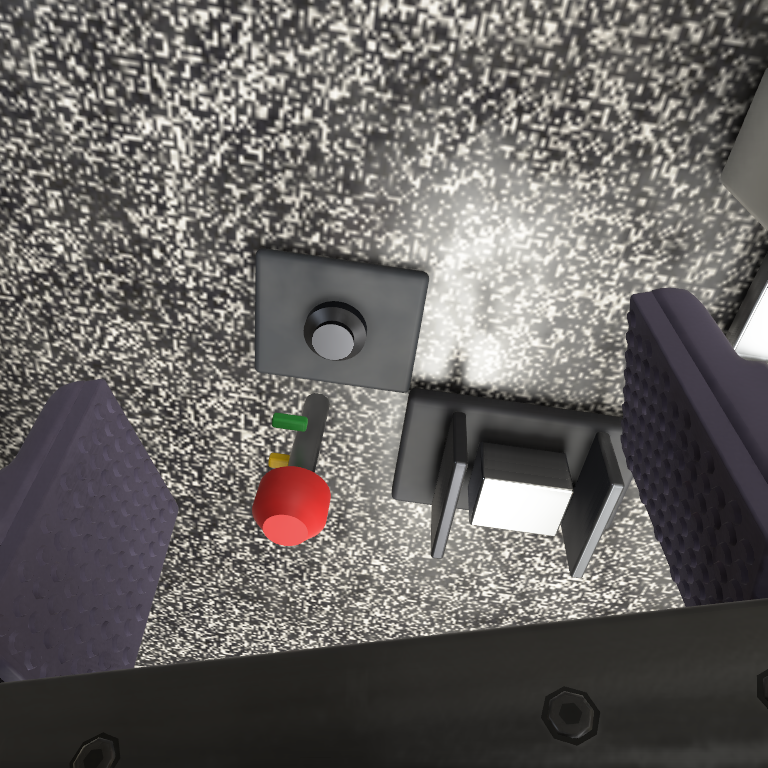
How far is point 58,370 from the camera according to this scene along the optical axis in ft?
2.060

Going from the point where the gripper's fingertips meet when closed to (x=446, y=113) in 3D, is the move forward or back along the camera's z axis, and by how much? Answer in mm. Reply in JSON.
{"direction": "forward", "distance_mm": 338}

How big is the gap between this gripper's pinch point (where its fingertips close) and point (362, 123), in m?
0.395

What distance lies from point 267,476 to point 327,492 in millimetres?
37

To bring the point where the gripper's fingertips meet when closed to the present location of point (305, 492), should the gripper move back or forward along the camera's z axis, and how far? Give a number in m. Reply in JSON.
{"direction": "forward", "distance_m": 0.251}

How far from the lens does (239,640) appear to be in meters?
0.864

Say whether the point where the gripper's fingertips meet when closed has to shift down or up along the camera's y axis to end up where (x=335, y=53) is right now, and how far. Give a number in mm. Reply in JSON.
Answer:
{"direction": "up", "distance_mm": 228}

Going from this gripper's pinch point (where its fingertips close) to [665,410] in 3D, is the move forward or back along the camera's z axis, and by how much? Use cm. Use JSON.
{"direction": "back", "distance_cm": 2.8}

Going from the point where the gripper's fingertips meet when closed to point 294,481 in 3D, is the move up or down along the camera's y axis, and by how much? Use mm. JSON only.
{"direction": "down", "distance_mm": 50}

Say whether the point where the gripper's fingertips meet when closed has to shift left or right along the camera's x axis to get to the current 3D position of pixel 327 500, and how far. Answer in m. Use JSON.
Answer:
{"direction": "left", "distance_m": 0.032}

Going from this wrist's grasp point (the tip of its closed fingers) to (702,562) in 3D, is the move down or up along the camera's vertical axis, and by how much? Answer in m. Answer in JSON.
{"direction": "down", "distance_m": 0.020}

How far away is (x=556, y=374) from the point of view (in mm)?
590

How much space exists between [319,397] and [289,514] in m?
0.115

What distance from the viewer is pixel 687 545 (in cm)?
10.3

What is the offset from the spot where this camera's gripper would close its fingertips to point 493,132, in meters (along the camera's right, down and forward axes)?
(0.079, -0.183, 0.343)

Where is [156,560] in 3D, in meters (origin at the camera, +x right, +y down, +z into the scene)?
(-0.045, 0.035, 0.134)

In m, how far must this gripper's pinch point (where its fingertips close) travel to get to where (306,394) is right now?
0.497

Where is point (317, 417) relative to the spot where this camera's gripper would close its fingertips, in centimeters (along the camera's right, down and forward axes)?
(-4.3, 1.7, 32.4)

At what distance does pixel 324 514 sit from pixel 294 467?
3.3 cm

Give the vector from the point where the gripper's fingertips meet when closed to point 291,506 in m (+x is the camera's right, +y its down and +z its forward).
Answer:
(-0.050, 0.063, 0.247)
